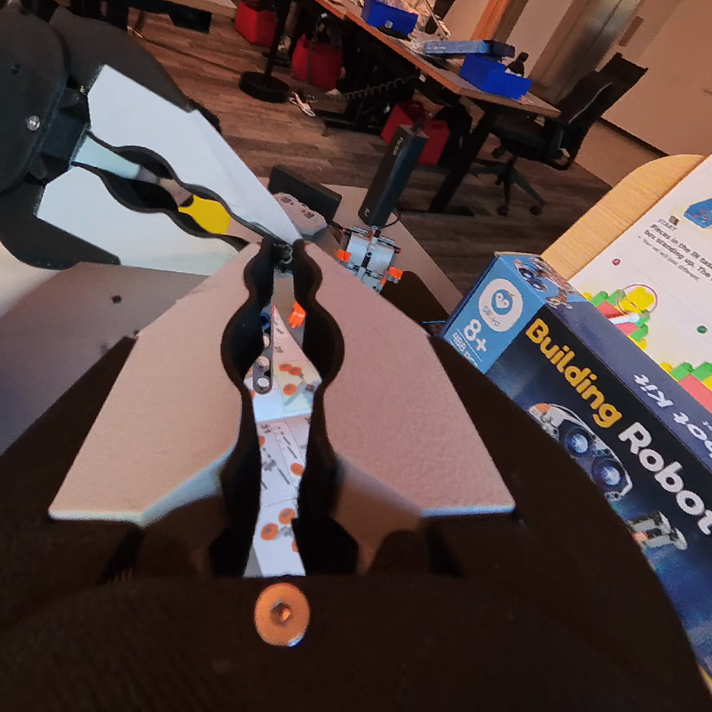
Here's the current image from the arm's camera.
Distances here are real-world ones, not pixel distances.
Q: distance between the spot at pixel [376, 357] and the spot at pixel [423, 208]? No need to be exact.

about 283 centimeters

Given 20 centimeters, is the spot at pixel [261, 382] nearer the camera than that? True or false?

false

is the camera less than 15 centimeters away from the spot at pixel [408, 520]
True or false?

true

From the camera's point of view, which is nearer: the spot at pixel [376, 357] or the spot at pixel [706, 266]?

the spot at pixel [376, 357]

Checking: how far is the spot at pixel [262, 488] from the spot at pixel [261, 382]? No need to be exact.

about 11 centimeters

